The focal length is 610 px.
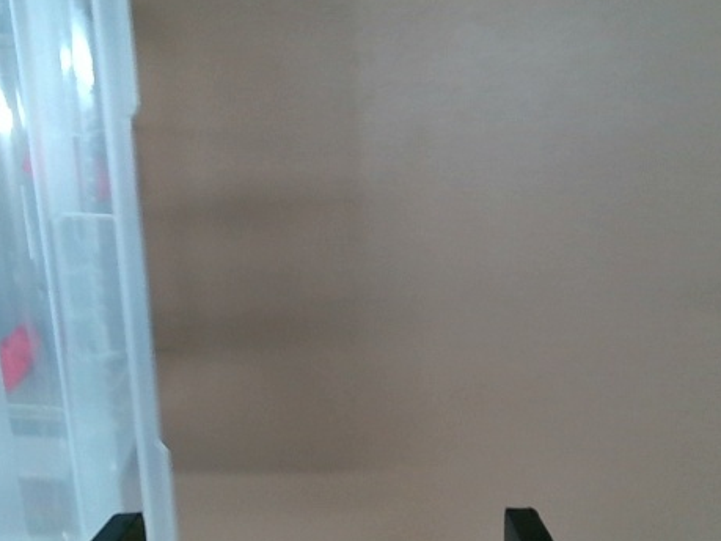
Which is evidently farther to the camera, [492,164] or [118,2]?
[492,164]

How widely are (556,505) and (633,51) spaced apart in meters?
0.40

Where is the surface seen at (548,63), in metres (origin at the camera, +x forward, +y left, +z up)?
(0.477, -0.147, 0.160)

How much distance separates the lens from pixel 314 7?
473 mm

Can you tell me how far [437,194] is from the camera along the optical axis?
50.2 cm

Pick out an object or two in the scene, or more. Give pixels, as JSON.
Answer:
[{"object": "clear box", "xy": [2, 283]}]

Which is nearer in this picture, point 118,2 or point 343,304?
point 118,2

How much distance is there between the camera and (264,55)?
48.1 cm

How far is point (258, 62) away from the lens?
1.583 feet

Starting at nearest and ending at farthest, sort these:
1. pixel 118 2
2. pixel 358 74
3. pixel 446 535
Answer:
pixel 118 2
pixel 358 74
pixel 446 535

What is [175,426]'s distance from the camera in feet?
1.77

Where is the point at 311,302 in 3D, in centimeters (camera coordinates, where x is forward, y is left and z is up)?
(52.4, 4.2, -2.8)

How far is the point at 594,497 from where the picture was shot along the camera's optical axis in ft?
1.81

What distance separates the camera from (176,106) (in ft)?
1.59

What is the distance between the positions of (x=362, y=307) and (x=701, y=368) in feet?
1.00

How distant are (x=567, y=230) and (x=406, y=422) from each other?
0.712ft

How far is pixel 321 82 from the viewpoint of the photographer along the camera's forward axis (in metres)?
0.49

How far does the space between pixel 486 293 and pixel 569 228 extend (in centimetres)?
8.7
